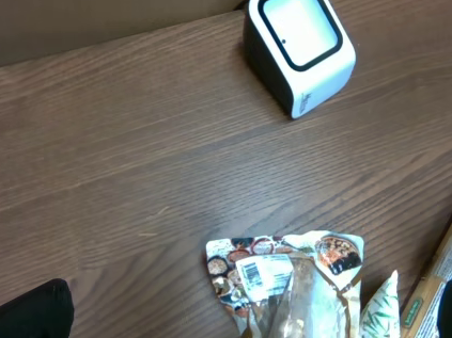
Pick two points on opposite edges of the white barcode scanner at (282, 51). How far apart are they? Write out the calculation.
True size ~ 10.6 cm
Endpoints: (252, 68), (338, 21)
Size in pixels = sqrt((338 - 252)**2 + (68 - 21)**2) = 98 px
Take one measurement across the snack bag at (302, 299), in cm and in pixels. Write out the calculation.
True size ~ 13.1 cm
Endpoints: (220, 299), (358, 299)
Size in pixels = 358 - 220 = 138 px
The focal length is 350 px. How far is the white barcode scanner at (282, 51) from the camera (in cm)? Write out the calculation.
Depth = focal length * true size / size in pixels = 350 * 10.6 / 98 = 37.9 cm
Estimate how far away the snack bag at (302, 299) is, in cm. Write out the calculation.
Depth = focal length * true size / size in pixels = 350 * 13.1 / 138 = 33.2 cm
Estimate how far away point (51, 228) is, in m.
0.349
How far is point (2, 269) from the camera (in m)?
0.334
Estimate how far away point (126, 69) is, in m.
0.406
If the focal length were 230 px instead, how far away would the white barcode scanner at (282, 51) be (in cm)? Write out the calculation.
Depth = focal length * true size / size in pixels = 230 * 10.6 / 98 = 24.9 cm
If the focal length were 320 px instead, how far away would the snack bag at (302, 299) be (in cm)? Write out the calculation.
Depth = focal length * true size / size in pixels = 320 * 13.1 / 138 = 30.4 cm
